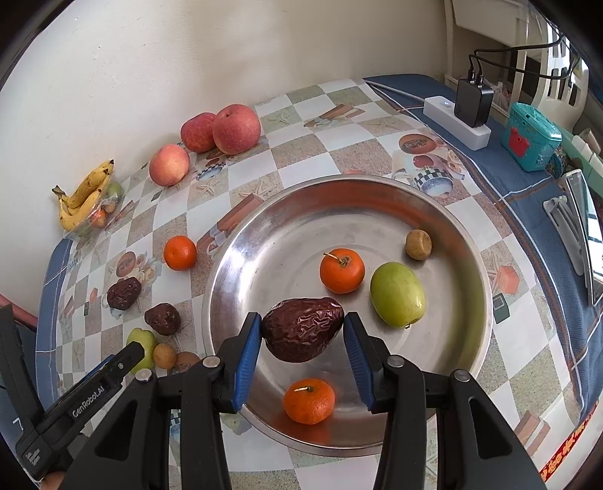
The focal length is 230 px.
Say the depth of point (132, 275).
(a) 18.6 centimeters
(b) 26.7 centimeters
b
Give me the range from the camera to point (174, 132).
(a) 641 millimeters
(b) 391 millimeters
b
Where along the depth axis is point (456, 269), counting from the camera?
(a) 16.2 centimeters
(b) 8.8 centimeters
a
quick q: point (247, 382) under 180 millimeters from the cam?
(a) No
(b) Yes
b
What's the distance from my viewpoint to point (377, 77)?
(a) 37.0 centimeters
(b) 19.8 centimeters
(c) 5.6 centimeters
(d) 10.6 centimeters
a
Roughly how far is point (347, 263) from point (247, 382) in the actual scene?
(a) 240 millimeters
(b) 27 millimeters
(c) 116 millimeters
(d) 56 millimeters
c
